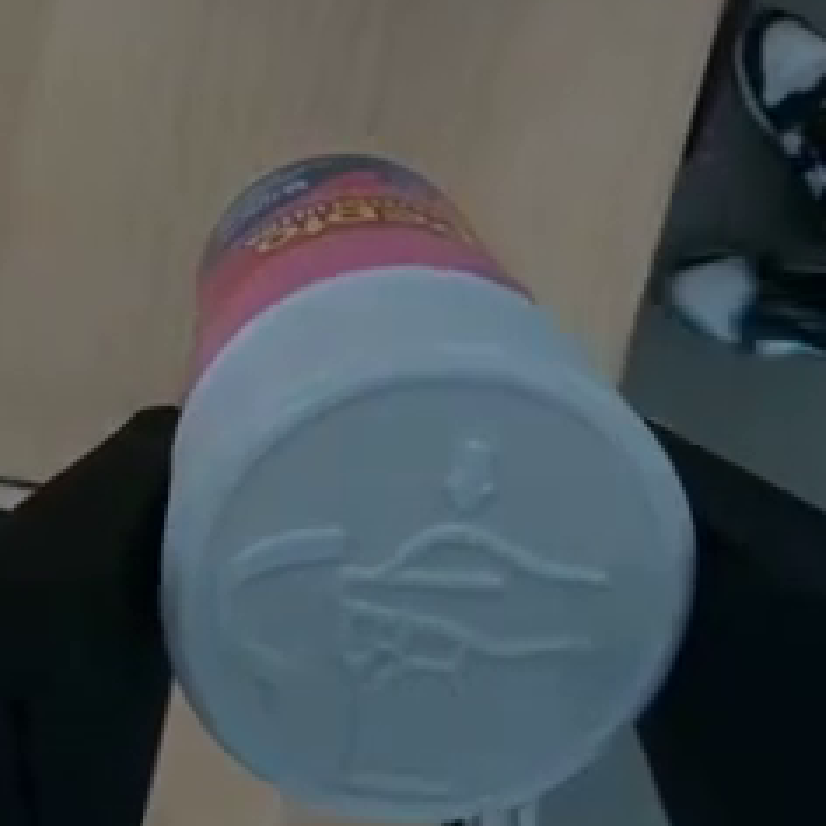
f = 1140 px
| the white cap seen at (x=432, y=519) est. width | 4 cm |
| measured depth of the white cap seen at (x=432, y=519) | 8 cm |
